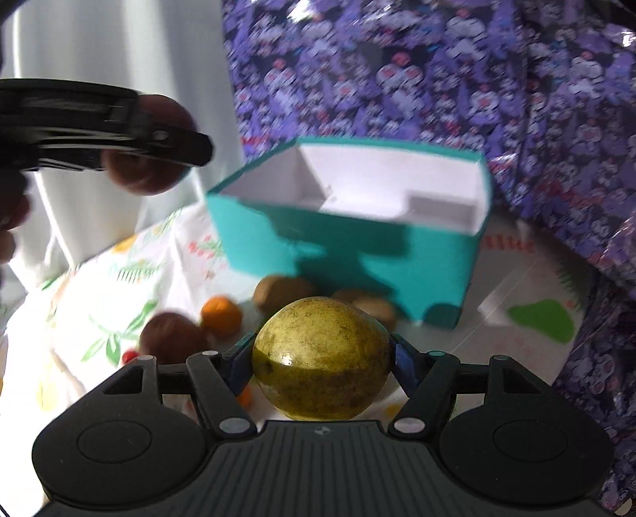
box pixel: (350, 255)
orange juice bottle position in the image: No orange juice bottle in view
